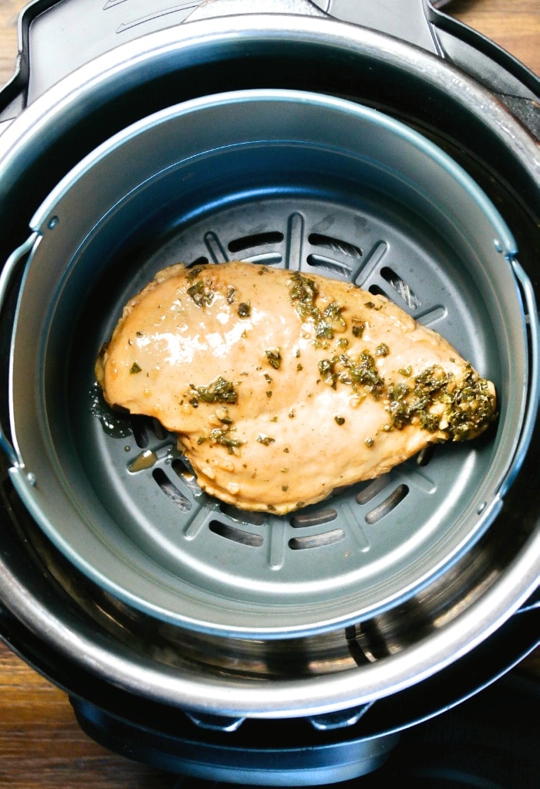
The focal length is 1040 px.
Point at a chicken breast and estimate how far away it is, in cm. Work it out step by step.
Location: (288, 382)
Endpoints: (102, 350), (493, 417)
Apparent size = √((493 - 102)² + (417 - 350)²) = 397 px
Real size ≈ 16.2 cm
Depth = focal length × real size / apparent size = 1040 × 16.2 / 397 = 42.4 cm
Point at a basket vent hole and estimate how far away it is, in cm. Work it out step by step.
Location: (255, 241)
Endpoints: (227, 246), (283, 235)
Apparent size = √((283 - 227)² + (246 - 235)²) = 57 px
Real size ≈ 2.5 cm
Depth = focal length × real size / apparent size = 1040 × 2.5 / 57 = 45.6 cm
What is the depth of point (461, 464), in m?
0.44
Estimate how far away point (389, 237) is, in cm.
45.6
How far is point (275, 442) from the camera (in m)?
0.42
